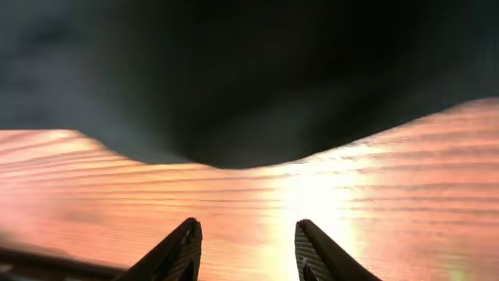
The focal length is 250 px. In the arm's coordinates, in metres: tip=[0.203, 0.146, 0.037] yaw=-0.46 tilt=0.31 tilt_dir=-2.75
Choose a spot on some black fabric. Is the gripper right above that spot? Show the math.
Black fabric: pixel (224, 84)
Where the gripper would land: (266, 150)
Error right in the image ≈ -0.021 m
Error up in the image ≈ 0.034 m
Image right, in the arm's axes = (cos(yaw), sin(yaw)) = (cos(-0.46), sin(-0.46)) = (0.896, -0.444)
Image up, in the arm's axes = (-sin(yaw), cos(yaw)) = (0.444, 0.896)
Move = error right × image right + error up × image up = -0.021 × (0.896, -0.444) + 0.034 × (0.444, 0.896) = (-0.004, 0.040) m
New position = tip + move = (0.203, 0.146) + (-0.004, 0.040) = (0.199, 0.186) m
Distance to move = √((-0.004)² + 0.040²) = 0.040 m
Lined up (within 0.02 m)? 0.040 ≥ 0.02, so no
